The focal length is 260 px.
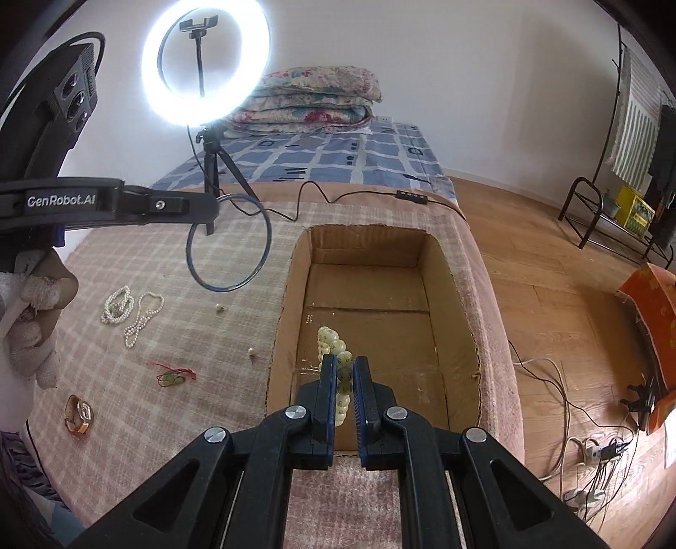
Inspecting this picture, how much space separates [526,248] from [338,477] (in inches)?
49.98

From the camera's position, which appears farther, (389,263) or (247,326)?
(389,263)

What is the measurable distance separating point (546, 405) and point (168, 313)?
90.1cm

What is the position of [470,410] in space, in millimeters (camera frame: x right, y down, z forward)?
(111, 100, 185)

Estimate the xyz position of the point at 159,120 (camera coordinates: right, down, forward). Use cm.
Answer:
(-68.2, -65.2, 63.6)

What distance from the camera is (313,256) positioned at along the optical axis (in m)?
0.36

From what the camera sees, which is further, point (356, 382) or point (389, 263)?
point (389, 263)

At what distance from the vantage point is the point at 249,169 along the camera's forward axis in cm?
69.0

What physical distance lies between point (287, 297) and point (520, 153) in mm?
1847

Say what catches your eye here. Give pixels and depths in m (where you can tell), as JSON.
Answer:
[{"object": "ring light tripod", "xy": [211, 169]}, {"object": "green pendant", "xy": [173, 376], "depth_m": 0.250}, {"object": "amber wristwatch", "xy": [78, 412]}, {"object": "pale green beaded bracelet", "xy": [332, 340]}, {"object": "box", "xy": [363, 249], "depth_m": 0.351}]

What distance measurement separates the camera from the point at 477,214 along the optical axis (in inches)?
46.22

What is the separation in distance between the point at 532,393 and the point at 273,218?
0.80 meters

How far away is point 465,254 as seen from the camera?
38.9 cm

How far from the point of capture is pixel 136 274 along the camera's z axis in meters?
0.36

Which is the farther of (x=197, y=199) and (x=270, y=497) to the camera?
(x=197, y=199)

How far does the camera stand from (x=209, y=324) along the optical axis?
300 millimetres

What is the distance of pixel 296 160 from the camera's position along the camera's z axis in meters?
0.75

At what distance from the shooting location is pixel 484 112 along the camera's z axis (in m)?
1.12
